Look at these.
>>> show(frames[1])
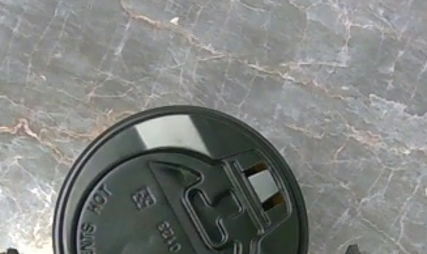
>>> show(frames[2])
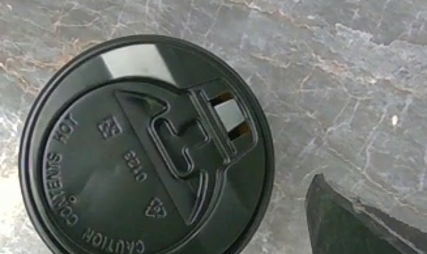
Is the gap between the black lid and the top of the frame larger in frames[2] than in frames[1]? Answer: no
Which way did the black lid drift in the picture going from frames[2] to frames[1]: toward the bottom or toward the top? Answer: toward the bottom
